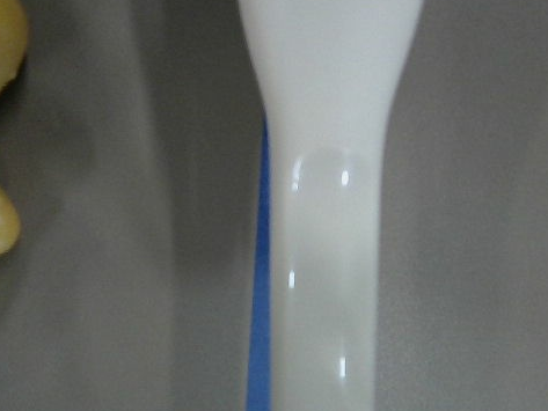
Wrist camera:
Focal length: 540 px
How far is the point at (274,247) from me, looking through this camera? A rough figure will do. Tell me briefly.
About 0.10 metres.
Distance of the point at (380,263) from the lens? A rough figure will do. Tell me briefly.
I'd say 0.19 metres.
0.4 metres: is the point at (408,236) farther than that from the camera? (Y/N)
N
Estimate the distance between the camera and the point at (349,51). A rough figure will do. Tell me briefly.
That's 0.09 metres.
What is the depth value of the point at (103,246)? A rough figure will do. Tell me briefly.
0.18 metres.
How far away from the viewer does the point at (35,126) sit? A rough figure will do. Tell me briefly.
Roughly 0.16 metres from the viewpoint.
